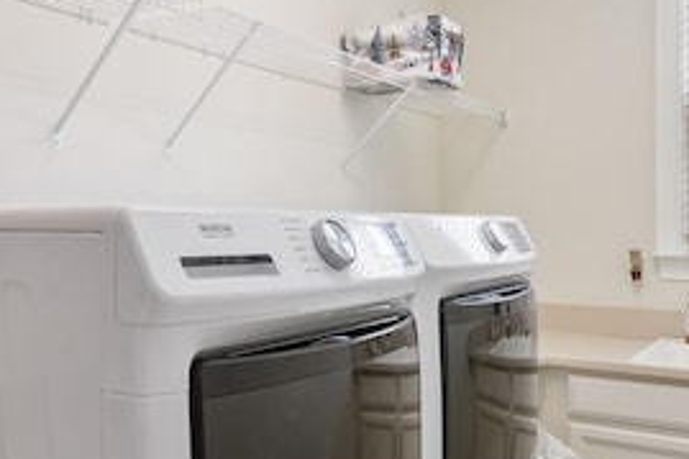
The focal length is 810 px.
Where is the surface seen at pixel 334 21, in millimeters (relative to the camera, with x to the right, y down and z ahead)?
(-42, -675, 2732)

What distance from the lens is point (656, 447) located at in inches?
96.2

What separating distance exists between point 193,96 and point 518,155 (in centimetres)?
165

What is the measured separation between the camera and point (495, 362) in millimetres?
1595

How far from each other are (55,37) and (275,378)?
1152 millimetres

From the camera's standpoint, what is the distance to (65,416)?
80cm

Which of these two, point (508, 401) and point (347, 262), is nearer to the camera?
point (347, 262)

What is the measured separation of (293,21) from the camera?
2.52 meters

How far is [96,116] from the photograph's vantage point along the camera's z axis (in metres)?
1.82

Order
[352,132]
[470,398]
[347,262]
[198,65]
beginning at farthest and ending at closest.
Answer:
[352,132] → [198,65] → [470,398] → [347,262]

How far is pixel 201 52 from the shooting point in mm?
2080

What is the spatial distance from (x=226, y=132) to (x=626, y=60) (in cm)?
168

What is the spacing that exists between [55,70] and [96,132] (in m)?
0.17

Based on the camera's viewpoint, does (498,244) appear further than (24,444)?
Yes

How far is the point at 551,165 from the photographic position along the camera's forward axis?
3291 millimetres

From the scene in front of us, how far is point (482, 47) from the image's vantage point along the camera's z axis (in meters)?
3.47

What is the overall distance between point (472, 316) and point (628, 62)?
2003mm

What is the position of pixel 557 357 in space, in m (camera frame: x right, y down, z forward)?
(0.67, 0.41, 2.62)

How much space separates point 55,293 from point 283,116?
1.72 m

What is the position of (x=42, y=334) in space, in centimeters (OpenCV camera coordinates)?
(-32, 11, 82)

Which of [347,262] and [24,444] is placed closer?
[24,444]

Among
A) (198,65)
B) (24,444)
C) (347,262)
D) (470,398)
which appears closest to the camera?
(24,444)

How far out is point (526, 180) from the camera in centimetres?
334
